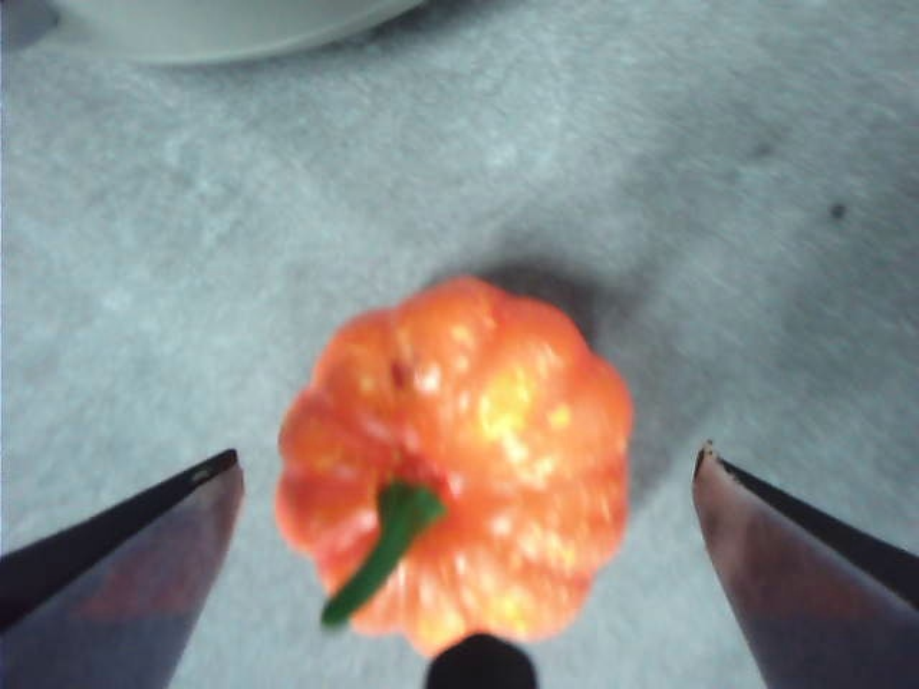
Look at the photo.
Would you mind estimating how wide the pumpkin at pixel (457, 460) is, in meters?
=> 0.074 meters wide.
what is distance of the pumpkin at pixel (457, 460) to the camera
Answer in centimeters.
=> It's 13.2 centimeters away.
